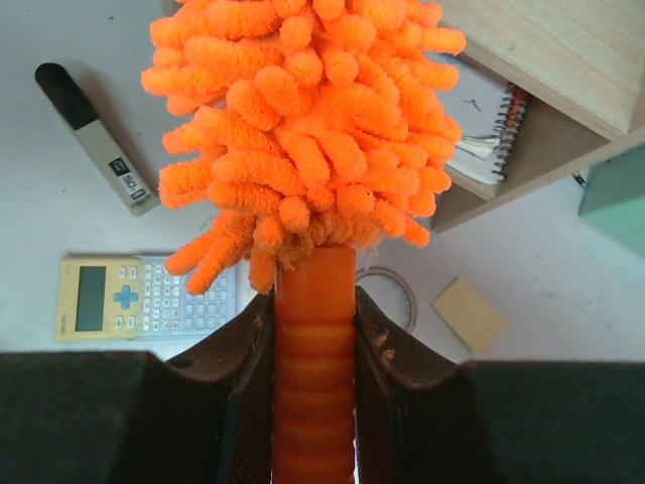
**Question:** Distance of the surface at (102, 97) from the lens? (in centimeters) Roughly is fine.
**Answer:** 42 cm.

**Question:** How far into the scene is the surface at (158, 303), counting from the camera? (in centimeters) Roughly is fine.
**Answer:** 38 cm.

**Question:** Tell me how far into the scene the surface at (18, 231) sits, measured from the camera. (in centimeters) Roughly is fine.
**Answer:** 38 cm.

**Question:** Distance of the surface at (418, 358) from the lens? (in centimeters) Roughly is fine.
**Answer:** 8 cm.

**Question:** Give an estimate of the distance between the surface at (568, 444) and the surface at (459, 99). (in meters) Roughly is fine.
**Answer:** 0.36 m.

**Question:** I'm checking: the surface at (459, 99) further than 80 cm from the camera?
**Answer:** No.

